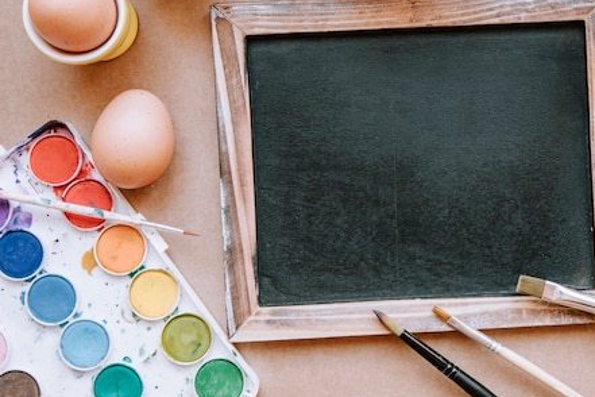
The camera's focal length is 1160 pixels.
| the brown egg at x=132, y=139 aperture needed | 5 cm |
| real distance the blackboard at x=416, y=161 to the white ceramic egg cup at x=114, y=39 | 18 cm |
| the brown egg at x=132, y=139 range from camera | 64 cm |
